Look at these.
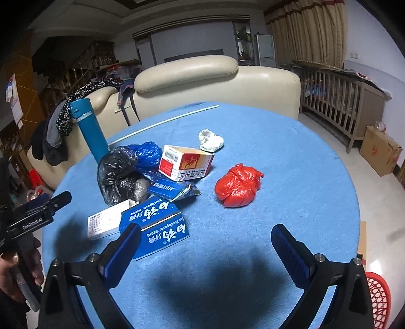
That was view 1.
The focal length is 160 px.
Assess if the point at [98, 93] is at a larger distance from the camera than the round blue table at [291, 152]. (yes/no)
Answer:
yes
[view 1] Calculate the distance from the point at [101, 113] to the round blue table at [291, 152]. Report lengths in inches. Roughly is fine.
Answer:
37 inches
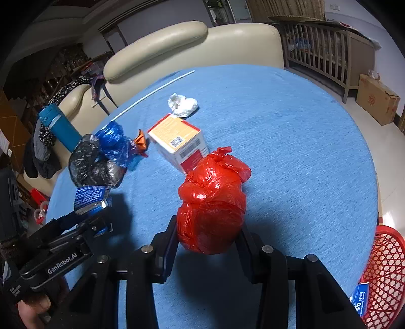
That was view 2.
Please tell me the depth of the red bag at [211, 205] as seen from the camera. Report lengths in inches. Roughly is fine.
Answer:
4 inches
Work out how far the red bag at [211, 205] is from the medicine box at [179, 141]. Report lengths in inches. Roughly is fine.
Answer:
4 inches
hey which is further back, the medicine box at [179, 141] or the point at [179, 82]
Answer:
the point at [179, 82]
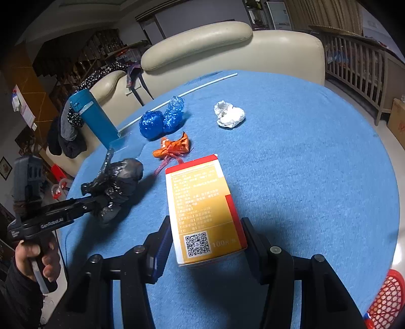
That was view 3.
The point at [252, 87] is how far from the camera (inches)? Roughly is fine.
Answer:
15 inches
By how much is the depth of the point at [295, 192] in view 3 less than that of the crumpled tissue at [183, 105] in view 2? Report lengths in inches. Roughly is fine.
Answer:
5 inches
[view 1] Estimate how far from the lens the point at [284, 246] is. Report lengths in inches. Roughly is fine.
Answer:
3 inches
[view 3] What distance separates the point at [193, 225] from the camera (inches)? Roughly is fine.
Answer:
4 inches
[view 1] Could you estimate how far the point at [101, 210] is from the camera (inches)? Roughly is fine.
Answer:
10 inches
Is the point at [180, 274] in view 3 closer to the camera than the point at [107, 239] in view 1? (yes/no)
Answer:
yes
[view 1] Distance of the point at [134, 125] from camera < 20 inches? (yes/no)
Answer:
no
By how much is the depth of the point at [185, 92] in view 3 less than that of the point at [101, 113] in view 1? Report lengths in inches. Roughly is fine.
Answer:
7 inches
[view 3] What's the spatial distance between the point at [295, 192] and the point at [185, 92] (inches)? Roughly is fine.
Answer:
21 inches
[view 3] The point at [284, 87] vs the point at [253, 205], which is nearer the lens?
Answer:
the point at [253, 205]
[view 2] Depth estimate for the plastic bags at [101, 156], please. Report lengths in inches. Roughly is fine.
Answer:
9 inches
